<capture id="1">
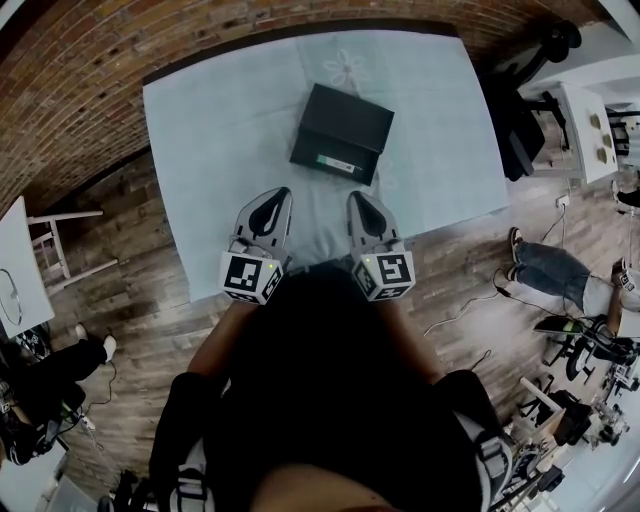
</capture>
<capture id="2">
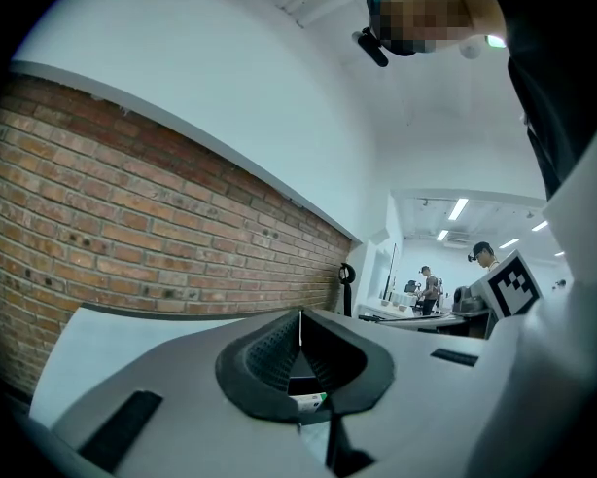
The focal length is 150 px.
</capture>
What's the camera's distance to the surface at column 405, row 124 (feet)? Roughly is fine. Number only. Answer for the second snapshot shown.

5

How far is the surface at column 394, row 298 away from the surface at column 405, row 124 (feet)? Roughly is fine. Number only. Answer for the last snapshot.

12

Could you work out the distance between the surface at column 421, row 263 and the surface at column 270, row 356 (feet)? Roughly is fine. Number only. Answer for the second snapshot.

20

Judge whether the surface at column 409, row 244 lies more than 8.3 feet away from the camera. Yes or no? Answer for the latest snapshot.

Yes.

